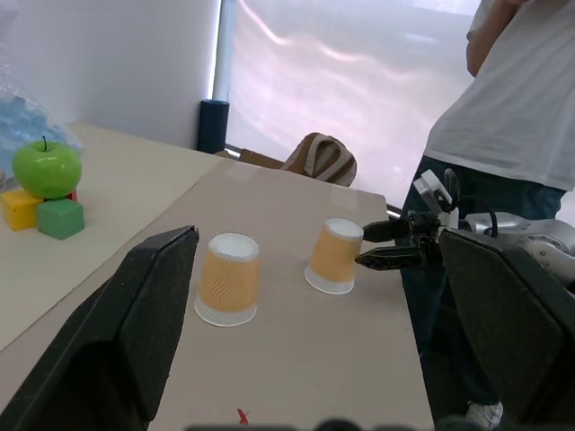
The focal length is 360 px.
Would you say the person at (512, 89) lies more than 50 centimetres from where the camera is?
Answer: yes
Can you tell if the point at (163, 211) is more than 100 centimetres away from the camera?
Answer: no
What's the straight distance from the point at (436, 138) over to the person at (512, 89) in cm? Leave out the unit.
Answer: 19.8
Estimate the camera's range to the point at (314, 285). Use cm. Leave out the unit.
Answer: 47.2
Which one is farther, camera-wise: the point at (327, 296) or the point at (320, 366)?
Answer: point at (327, 296)
Straight-line distance, the point at (163, 211) to the point at (320, 366) in cm? Leave out the unit.
Answer: 35.6
Does the camera see the point at (273, 338) at a greater distance than the point at (436, 138)?
Answer: no
